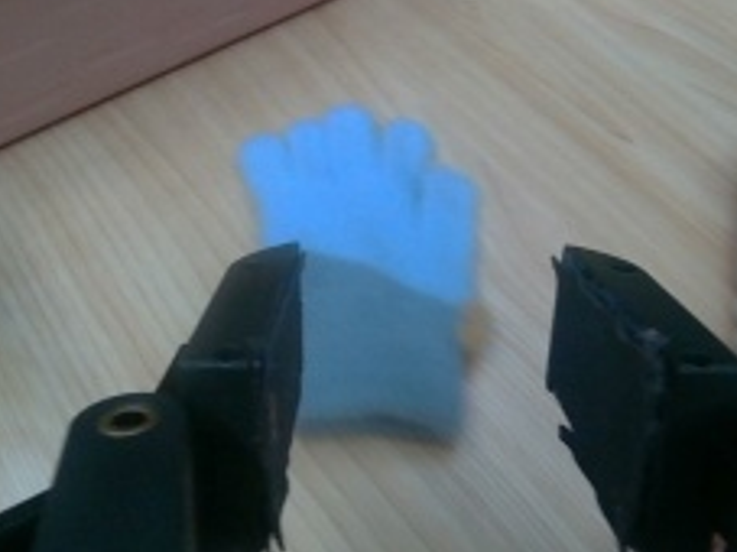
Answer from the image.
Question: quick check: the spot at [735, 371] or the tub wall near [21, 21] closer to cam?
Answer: the spot at [735, 371]

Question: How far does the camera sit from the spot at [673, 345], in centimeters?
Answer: approx. 7.5 cm

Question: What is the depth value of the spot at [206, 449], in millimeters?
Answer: approx. 76 mm

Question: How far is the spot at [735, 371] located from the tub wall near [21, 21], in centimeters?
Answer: approx. 24.7 cm

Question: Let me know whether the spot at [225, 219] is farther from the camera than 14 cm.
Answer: yes

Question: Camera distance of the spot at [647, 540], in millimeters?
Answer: approx. 77 mm

